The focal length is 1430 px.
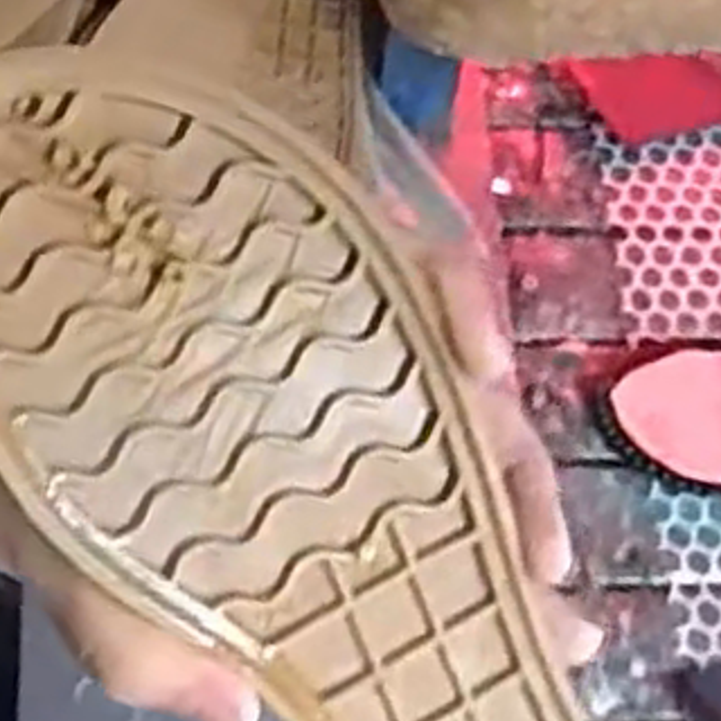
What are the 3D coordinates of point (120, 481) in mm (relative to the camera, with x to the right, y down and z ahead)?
(-46, 23, 273)

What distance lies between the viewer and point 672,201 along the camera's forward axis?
0.782 metres

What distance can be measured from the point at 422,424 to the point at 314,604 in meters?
0.043

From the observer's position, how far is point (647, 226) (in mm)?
777

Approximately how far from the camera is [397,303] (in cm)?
28.9

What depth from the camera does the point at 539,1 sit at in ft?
2.045

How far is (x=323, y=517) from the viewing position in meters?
0.288

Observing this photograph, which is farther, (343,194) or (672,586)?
(672,586)

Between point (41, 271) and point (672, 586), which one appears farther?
point (672, 586)

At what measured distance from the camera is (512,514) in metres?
0.300

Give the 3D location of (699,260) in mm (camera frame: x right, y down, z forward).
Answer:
(180, -53, 771)

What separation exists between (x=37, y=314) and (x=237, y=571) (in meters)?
0.064

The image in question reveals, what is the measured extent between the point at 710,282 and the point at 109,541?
553 millimetres

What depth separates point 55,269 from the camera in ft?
0.883

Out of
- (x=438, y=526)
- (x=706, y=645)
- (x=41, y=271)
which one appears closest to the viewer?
(x=41, y=271)

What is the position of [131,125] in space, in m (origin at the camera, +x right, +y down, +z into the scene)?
(-0.044, -0.046, 0.275)

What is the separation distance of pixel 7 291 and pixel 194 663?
0.260ft

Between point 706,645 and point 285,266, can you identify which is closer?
point 285,266

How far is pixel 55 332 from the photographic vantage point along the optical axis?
0.269 metres

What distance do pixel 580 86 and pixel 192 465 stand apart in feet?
1.909

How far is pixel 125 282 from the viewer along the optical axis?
27.4 centimetres

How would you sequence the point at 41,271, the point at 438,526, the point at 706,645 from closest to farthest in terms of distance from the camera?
the point at 41,271 < the point at 438,526 < the point at 706,645

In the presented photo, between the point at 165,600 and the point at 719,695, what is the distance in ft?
1.524
